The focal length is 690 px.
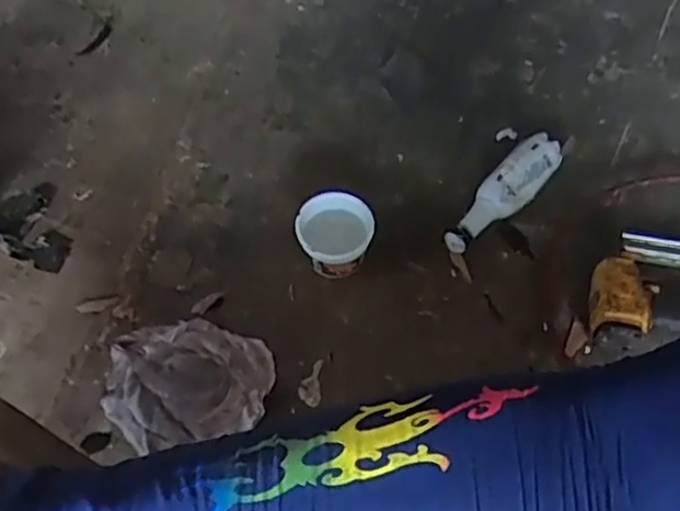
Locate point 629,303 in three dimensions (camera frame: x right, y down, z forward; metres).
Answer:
(0.336, 0.056, 0.799)

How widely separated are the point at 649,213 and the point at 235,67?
2.116ft

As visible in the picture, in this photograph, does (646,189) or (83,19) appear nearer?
(646,189)

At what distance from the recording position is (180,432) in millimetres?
787

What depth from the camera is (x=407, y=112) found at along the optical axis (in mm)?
1039

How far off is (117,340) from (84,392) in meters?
0.071

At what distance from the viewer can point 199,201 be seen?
960mm

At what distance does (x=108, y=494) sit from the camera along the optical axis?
23.9 cm

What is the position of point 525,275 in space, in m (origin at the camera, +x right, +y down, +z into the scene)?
(0.238, 0.026, 0.885)

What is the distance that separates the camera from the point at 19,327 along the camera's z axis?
2.811 feet

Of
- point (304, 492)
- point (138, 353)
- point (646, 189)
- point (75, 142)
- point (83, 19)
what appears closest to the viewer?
point (304, 492)

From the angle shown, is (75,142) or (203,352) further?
(75,142)

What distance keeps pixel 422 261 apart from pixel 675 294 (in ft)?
1.024

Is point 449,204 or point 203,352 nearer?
point 203,352

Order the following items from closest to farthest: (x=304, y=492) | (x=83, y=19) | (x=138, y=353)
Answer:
(x=304, y=492), (x=138, y=353), (x=83, y=19)

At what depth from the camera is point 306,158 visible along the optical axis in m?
0.976

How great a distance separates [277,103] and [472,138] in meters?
0.299

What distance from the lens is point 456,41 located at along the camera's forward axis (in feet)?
3.465

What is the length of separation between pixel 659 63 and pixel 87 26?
89.4cm

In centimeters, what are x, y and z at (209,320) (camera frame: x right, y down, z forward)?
(-16.3, 8.2, 86.4)

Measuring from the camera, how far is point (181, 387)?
2.669 ft

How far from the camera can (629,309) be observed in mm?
796

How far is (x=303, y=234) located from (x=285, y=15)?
0.494m
